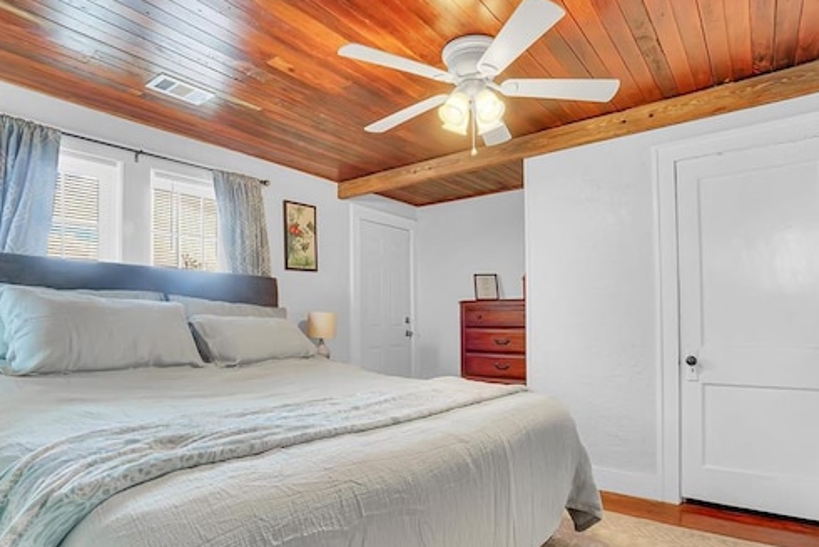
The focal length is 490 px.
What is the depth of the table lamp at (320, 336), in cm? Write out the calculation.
Edge pixels: (326, 311), (326, 357)
True size ≈ 37.5 cm
Size in pixels = 357 − 311 = 46 px
Distance from the camera = focal length × true size ÷ size in pixels = 490 × 37.5 ÷ 46 = 399.5 cm
